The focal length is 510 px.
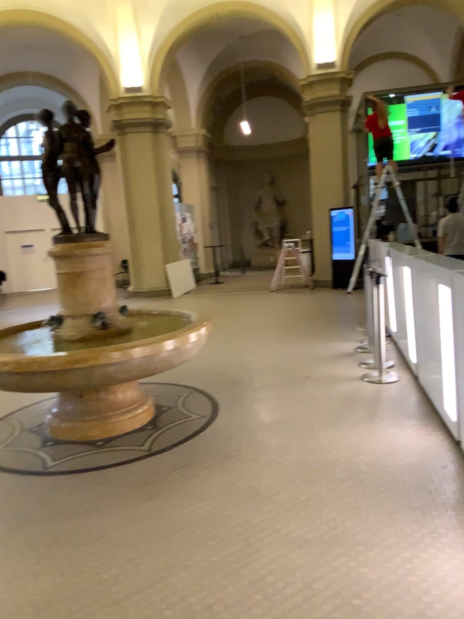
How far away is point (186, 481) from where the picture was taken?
3.14 metres

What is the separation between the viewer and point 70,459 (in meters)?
3.56

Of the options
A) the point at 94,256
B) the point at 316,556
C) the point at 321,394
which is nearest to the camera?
the point at 316,556

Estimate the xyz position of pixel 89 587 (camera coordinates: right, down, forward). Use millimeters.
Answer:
(-630, 1228, 2246)

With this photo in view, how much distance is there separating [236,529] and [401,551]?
0.79 m

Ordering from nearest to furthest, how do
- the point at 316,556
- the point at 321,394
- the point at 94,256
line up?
the point at 316,556 → the point at 94,256 → the point at 321,394

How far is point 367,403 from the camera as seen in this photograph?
165 inches

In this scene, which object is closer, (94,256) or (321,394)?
(94,256)

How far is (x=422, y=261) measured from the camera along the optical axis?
392 cm

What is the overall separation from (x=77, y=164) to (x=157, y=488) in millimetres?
2529

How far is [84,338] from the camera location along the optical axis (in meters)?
4.05

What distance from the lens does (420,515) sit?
259cm

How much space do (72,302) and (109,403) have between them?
87 centimetres

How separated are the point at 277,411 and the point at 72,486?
5.61 feet

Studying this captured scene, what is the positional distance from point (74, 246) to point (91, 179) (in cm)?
58

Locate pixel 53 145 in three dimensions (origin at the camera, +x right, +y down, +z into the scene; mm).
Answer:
(-1406, -1271, 4000)

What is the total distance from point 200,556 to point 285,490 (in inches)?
28.1

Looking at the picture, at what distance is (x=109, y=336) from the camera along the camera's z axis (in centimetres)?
414

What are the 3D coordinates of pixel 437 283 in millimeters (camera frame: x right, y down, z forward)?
(1375, -166, 3439)

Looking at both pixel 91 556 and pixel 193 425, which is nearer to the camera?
pixel 91 556

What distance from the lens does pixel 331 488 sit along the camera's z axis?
9.59ft

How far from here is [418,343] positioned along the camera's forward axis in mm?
4043

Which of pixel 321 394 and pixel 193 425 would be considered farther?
pixel 321 394
